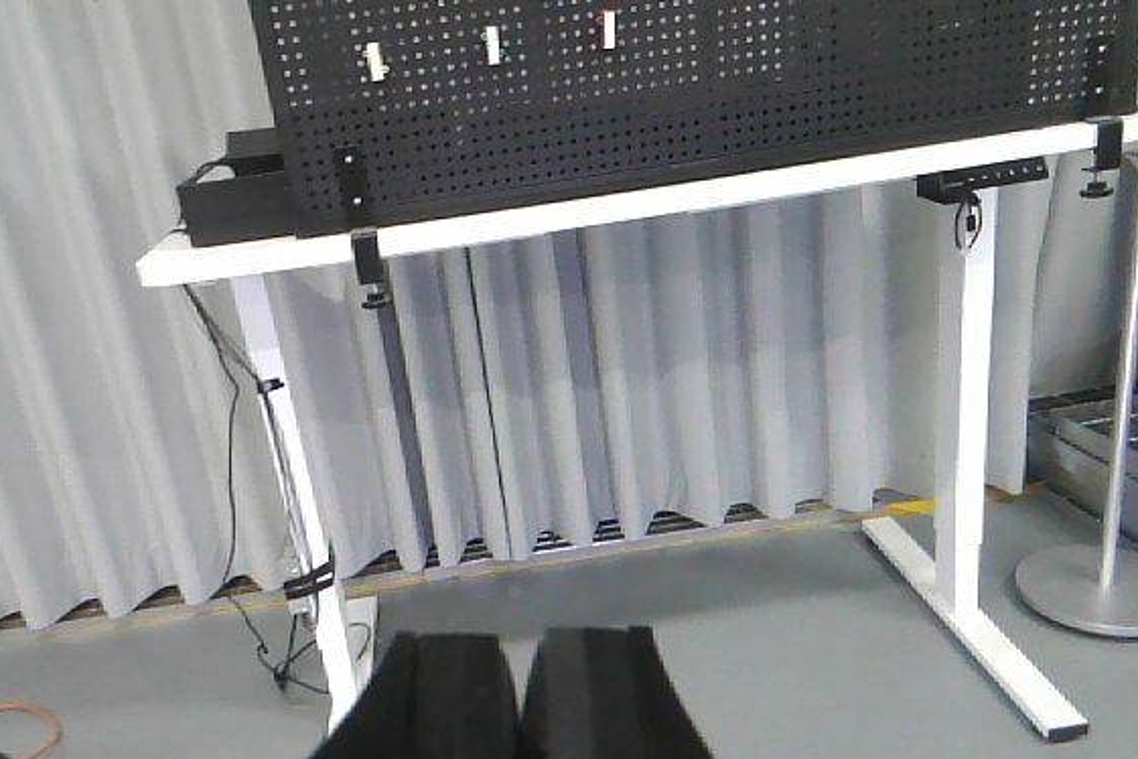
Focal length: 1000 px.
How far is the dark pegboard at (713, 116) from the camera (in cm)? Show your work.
True size: about 92.6 cm
Edge pixels: (276, 116), (1084, 116)
Apparent size = 1084 - 276 = 808 px
Depth = focal length * true size / apparent size = 1000 * 92.6 / 808 = 114.6 cm
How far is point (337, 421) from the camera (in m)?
1.956
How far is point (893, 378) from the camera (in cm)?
202.6
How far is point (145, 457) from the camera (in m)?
1.926
